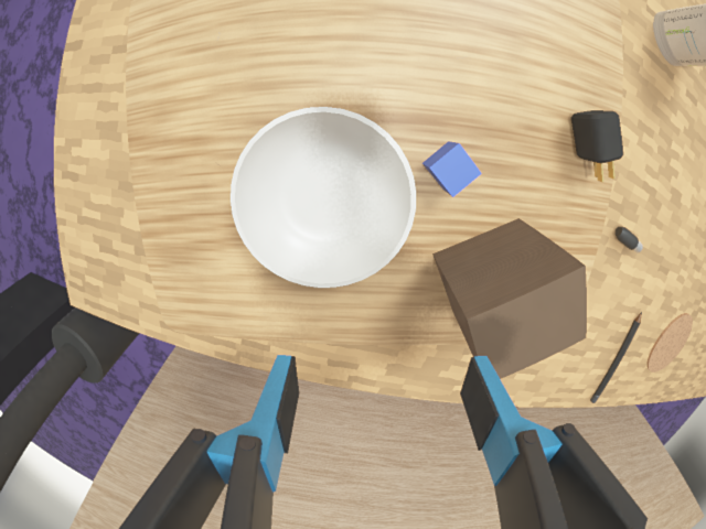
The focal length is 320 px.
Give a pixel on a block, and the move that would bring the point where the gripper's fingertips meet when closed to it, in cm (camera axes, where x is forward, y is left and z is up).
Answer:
(515, 295), offset (3.2, -7.2, 2.8)

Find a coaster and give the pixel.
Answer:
(670, 343)

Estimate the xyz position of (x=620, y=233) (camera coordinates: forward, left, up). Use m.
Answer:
(0.209, -0.235, 0.028)

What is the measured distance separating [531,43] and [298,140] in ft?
0.59

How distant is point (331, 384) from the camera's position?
28.9 centimetres

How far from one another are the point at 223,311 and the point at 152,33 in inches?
9.28

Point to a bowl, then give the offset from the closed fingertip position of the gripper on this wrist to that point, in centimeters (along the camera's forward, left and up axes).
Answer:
[323, 197], offset (9.3, 3.1, 8.9)

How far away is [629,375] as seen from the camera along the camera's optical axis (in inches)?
11.86

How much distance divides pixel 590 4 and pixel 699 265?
13.42 inches

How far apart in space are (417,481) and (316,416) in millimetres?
236

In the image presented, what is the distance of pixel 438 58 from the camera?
0.567ft

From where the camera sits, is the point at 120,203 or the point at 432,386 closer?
the point at 120,203

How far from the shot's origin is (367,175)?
203 mm

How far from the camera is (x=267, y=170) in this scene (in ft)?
0.65

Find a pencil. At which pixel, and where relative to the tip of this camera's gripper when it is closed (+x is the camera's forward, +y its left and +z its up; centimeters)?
(617,358), offset (16.1, -30.6, -6.9)

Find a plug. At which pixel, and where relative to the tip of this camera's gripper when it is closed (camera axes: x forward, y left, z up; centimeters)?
[598,139], offset (4.2, -15.5, 12.9)

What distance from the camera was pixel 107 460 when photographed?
13.38 inches

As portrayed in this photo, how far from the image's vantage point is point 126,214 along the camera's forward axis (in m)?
0.22

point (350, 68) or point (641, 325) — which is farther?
point (641, 325)

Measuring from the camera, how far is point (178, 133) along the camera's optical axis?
193 millimetres

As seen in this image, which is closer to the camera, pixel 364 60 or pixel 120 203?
pixel 364 60

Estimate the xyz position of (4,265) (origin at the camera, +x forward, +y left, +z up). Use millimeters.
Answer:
(1183, 2290, -4)

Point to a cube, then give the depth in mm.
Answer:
(451, 168), 181 mm
